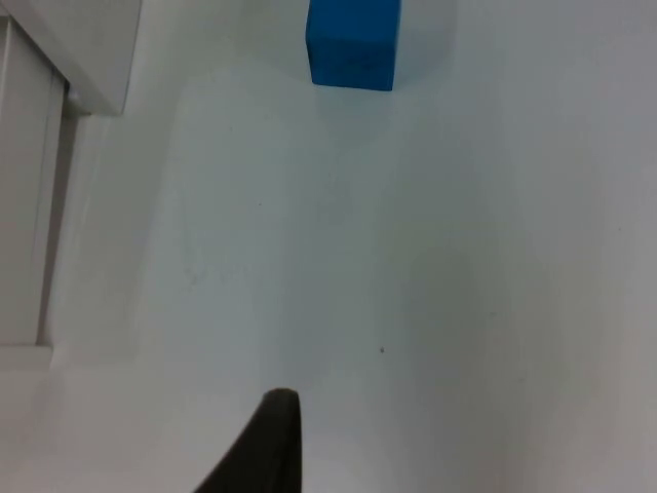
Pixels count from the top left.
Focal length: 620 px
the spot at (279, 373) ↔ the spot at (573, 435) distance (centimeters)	15.6
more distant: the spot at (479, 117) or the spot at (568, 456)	spot at (479, 117)
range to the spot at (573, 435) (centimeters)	32.4
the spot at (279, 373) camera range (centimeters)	34.1
